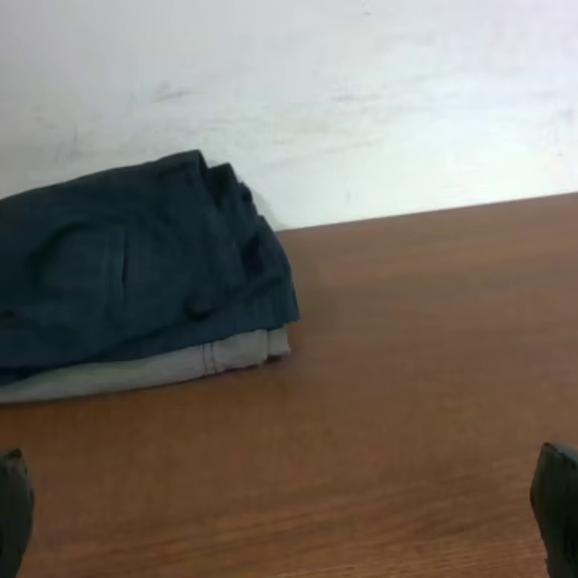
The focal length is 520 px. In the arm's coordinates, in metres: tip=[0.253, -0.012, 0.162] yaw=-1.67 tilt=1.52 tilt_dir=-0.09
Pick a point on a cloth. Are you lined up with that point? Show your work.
Cloth: at (135, 257)
Where the gripper would land if lowered vertically: below the picture
Error right in the picture ≈ -0.138 m
Error up in the picture ≈ 0.335 m
Picture right, in the arm's axes = (cos(yaw), sin(yaw)) = (cos(-1.67), sin(-1.67)) = (-0.099, -0.995)
Picture up, in the arm's axes = (-sin(yaw), cos(yaw)) = (0.995, -0.099)
Move = error right × picture right + error up × picture up = -0.138 × (-0.099, -0.995) + 0.335 × (0.995, -0.099) = (0.347, 0.104) m
Target = tip + move = (0.253, -0.012) + (0.347, 0.104) = (0.600, 0.092) m
Distance to move = √(0.347² + 0.104²) = 0.362 m
Lined up (within 0.02 m)? 0.362 ≥ 0.02, so no
